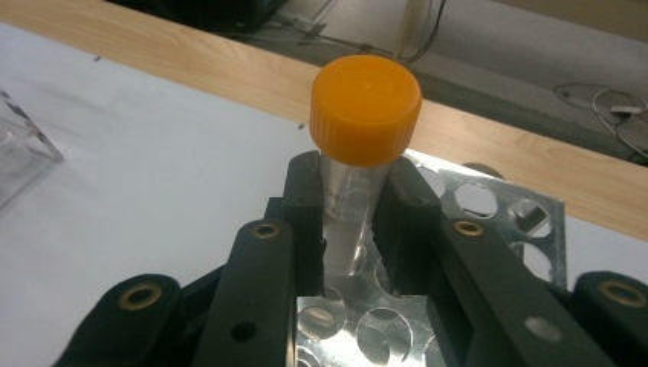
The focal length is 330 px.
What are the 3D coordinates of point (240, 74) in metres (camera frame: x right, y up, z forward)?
(-0.082, 0.108, 0.329)

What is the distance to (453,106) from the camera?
1309mm

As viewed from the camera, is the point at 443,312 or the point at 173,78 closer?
the point at 443,312

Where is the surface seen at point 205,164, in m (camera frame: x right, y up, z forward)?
(-0.085, 0.014, 0.238)

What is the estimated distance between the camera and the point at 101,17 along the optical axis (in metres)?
0.367

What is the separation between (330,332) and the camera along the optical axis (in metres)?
0.112

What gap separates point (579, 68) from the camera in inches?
60.44

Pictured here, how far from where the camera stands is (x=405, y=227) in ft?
0.239

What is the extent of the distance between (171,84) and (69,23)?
0.605 ft

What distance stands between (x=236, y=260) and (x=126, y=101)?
265 mm

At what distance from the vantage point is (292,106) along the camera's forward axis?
0.307 metres

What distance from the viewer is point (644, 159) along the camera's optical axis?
48.01 inches

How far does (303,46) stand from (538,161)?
1356 mm

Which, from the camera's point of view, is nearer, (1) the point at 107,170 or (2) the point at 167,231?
(2) the point at 167,231

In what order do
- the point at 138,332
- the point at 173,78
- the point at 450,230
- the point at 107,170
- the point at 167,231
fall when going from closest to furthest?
1. the point at 138,332
2. the point at 450,230
3. the point at 167,231
4. the point at 107,170
5. the point at 173,78

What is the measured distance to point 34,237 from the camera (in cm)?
19.8

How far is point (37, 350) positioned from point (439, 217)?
20.7 centimetres

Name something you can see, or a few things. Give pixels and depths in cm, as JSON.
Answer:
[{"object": "orange-capped tube", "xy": [364, 107], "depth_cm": 5.3}, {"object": "metal rack", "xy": [495, 208], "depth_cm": 14.5}]
